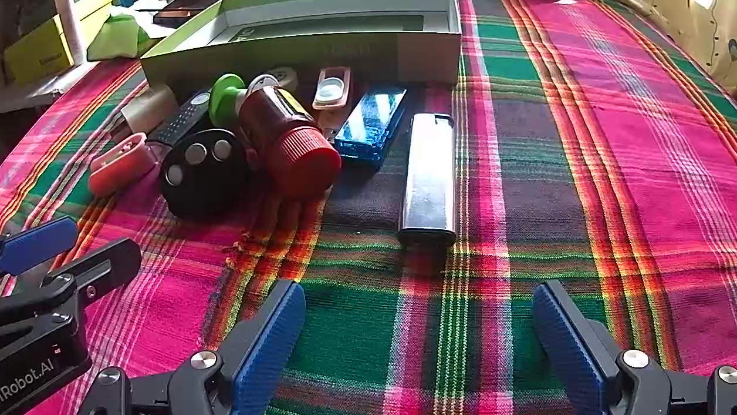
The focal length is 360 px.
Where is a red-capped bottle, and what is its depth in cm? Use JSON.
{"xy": [286, 136], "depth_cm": 14.3}
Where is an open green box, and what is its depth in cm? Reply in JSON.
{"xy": [301, 47], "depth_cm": 20.5}
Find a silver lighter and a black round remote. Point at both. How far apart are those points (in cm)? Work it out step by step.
Silver lighter: at (429, 179), depth ~ 15.0 cm
Black round remote: at (200, 168), depth ~ 14.2 cm
Gap across the image ~ 10.3 cm
Depth gap = 15.0 - 14.2 = 0.8 cm
Distance = sqrt(gap across the image**2 + depth gap**2) = sqrt(10.3**2 + 0.8**2) = 10.3 cm
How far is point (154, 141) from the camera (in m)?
0.158
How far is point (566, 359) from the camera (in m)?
0.083
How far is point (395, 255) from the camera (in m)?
0.135
